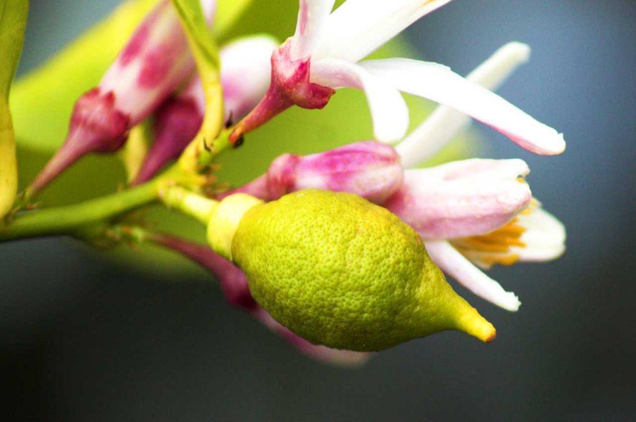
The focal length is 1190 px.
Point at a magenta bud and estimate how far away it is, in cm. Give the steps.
Pixel: (333, 174)
Opposite edges: (222, 195), (402, 167)
Size in the image = √((402 - 222)² + (195 - 167)²) = 182 px
Real size ≈ 1.8 cm
Distance from the camera = focal length · real size / size in the image = 1190 · 1.8 / 182 = 11.8 cm
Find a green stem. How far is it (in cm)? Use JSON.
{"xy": [189, 203], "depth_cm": 11.9}
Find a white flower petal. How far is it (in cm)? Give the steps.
Pixel: (468, 100)
Opposite edges: (365, 62), (563, 146)
Size in the image = √((563 - 365)² + (146 - 62)²) = 215 px
Real size ≈ 2.0 cm
Distance from the camera = focal length · real size / size in the image = 1190 · 2.0 / 215 = 11.1 cm
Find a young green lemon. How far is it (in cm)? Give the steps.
Pixel: (340, 270)
Opposite edges: (210, 215), (493, 334)
Size in the image = √((493 - 210)² + (334 - 215)²) = 307 px
Real size ≈ 2.7 cm
Distance from the camera = focal length · real size / size in the image = 1190 · 2.7 / 307 = 10.5 cm
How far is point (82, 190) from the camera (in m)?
0.157
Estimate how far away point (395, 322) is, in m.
0.104
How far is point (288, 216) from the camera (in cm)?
10.7
